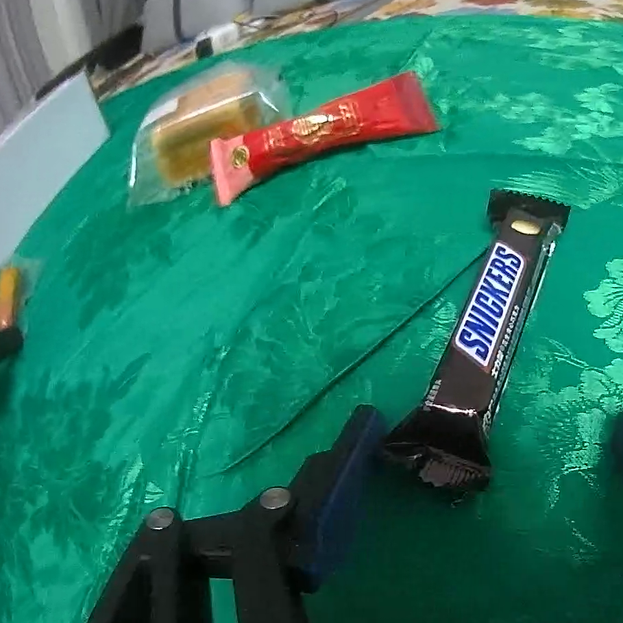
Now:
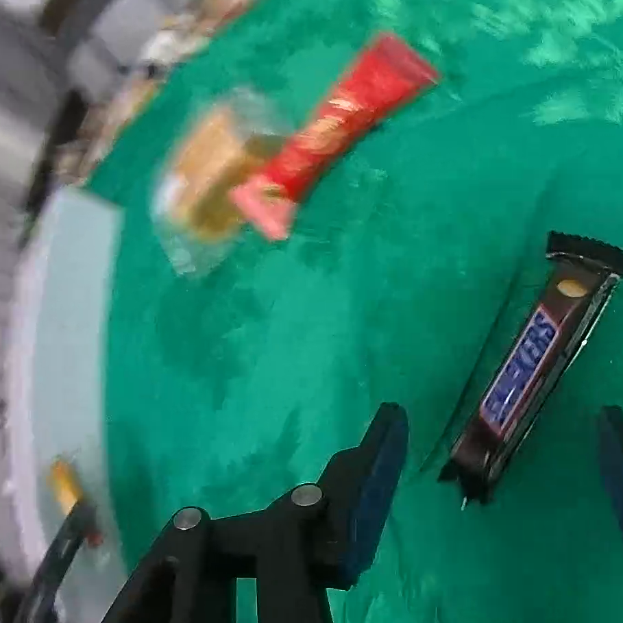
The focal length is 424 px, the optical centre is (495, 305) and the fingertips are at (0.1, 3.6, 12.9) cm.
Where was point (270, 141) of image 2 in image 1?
[266, 112]
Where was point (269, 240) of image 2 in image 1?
[211, 202]
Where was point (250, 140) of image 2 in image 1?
[252, 99]
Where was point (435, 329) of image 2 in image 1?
[320, 329]
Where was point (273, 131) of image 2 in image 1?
[274, 106]
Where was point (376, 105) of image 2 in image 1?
[369, 124]
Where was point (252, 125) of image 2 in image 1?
[260, 90]
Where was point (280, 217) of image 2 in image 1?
[234, 184]
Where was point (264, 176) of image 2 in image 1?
[243, 139]
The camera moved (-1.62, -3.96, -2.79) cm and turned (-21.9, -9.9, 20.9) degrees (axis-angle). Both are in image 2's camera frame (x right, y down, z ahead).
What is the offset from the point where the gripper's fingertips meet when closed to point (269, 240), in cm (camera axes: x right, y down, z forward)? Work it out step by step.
Same point in image 1: (211, 202)
Lens distortion: too large to triangulate
Estimated depth ≈ 23.1 cm
Right of the camera ≈ -13.8 cm
Down from the camera ≈ -3.9 cm
Offset = (right, down, depth) - fingertips = (-13.8, -3.9, 23.1) - (0.1, 3.6, 12.9) = (-13.9, -7.5, 10.2) cm
Between the fingers? no
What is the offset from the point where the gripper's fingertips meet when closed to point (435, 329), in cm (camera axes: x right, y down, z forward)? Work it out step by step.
Same point in image 1: (320, 329)
Lens distortion: small
Without the rotation = (320, 329) rotated by (21.9, 9.9, -20.9) degrees = (387, 216)
Parallax in y = 216 - 329 = -113 px
Pixels from centre = 216 - 305 = -89 px
Depth = (focal length * move down - pixels from centre * move ahead) / parallax = (424 * (-3.96) - (-89) * (-2.79)) / (-113) = (-1679.04 - 248.31) / (-113) = -1927.35 / (-113) = 17.1 cm
Right of the camera = (x - centre x) * depth / focal length = (435 - 495) * 17.1 / 424 = -2.4 cm
Down from the camera = (y - centre y) * depth / focal length = (329 - 305) * 17.1 / 424 = 1.0 cm
Offset = (right, down, depth) - fingertips = (-2.4, 1.0, 17.1) - (0.1, 3.6, 12.9) = (-2.5, -2.6, 4.2) cm
Between the fingers? no
